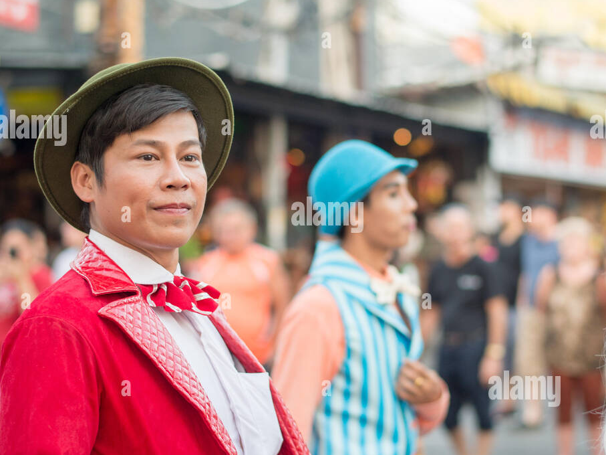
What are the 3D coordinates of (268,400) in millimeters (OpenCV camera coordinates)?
(-73, 361, 1719)

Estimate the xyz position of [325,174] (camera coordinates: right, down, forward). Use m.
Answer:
(0.08, -0.20, 3.07)

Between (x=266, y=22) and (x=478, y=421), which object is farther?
(x=266, y=22)

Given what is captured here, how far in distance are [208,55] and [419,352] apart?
444 inches

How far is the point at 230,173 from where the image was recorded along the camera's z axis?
41.3 ft

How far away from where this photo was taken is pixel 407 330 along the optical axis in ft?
9.46

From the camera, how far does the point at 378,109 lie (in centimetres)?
1256

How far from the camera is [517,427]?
8.32 m

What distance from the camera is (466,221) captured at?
6.61m

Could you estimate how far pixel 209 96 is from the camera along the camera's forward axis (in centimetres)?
180

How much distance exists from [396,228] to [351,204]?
19cm

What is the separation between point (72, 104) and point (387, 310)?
1571 mm

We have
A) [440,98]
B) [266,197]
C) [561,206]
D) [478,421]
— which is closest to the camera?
[478,421]

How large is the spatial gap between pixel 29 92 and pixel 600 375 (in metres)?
7.04

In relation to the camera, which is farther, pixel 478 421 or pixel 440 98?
pixel 440 98

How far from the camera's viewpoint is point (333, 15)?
12923mm

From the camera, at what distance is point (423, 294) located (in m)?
4.39

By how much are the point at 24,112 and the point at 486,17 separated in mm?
7605

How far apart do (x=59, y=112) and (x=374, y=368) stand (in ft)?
4.83

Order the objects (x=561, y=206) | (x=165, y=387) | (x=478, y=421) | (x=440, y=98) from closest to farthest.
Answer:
(x=165, y=387)
(x=478, y=421)
(x=440, y=98)
(x=561, y=206)

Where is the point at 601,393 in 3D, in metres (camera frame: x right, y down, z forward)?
(2.39, 1.32, 6.50)

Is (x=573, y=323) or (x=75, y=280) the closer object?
(x=75, y=280)

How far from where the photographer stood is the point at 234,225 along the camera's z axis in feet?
20.6
